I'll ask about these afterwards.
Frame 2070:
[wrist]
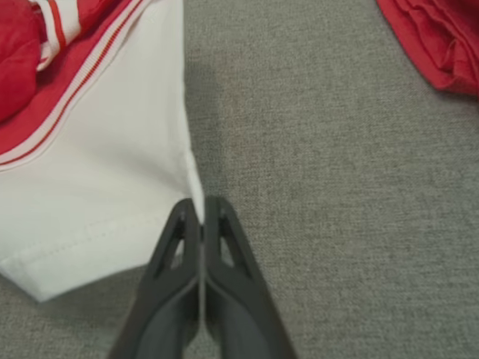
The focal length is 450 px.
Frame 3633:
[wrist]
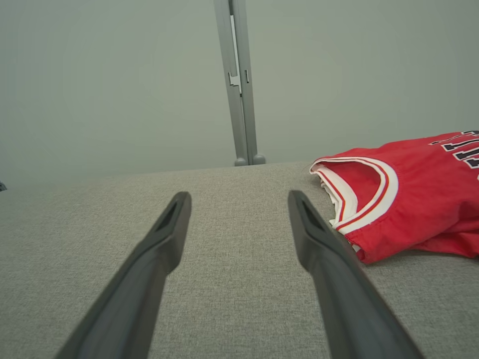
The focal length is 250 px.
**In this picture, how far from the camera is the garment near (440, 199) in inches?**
Close to 8.9 in.

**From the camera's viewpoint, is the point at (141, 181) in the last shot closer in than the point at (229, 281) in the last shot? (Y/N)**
N.

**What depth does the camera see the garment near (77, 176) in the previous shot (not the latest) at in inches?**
Around 6.4 in.

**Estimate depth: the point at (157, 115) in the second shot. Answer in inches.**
It's roughly 24.4 in from the lens.

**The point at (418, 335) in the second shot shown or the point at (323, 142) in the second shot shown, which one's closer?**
Should be the point at (418, 335) in the second shot shown.

